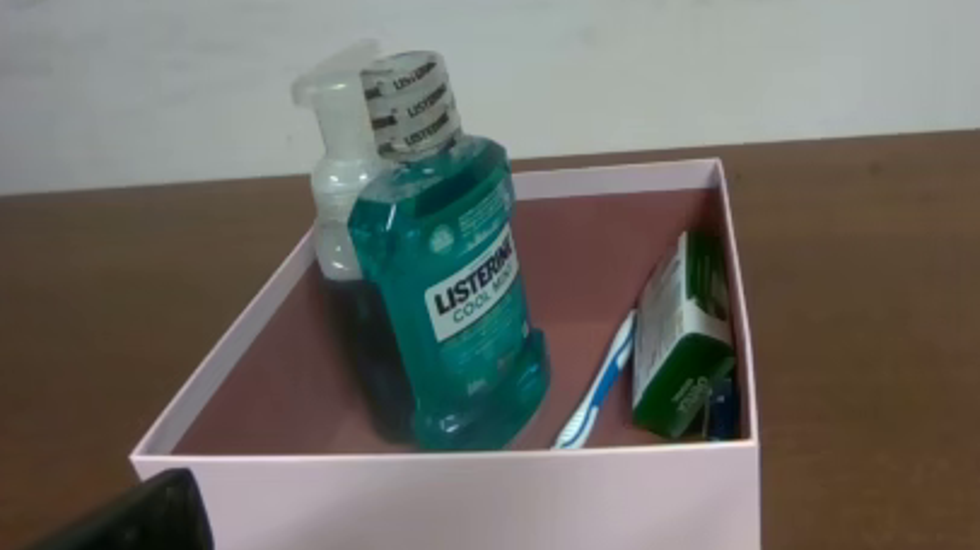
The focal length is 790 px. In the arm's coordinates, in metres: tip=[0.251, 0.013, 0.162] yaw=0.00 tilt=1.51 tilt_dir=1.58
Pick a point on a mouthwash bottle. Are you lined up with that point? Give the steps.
Mouthwash bottle: at (450, 288)
Where the gripper would land if lowered vertically: below the picture
Offset right in the picture ≈ -0.062 m
Offset up in the picture ≈ 0.188 m
Picture right, in the arm's axes = (cos(yaw), sin(yaw)) = (cos(0.00), sin(0.00)) = (1.000, 0.000)
Picture up, in the arm's axes = (-sin(yaw), cos(yaw)) = (0.000, 1.000)
Move = offset right × picture right + offset up × picture up = -0.062 × (1.000, 0.000) + 0.188 × (0.000, 1.000) = (-0.062, 0.188) m
New position = tip + move = (0.251, 0.013) + (-0.062, 0.188) = (0.189, 0.201) m
Distance to move = √((-0.062)² + 0.188²) = 0.198 m
Lined up (within 0.02 m)? 0.198 ≥ 0.02, so no
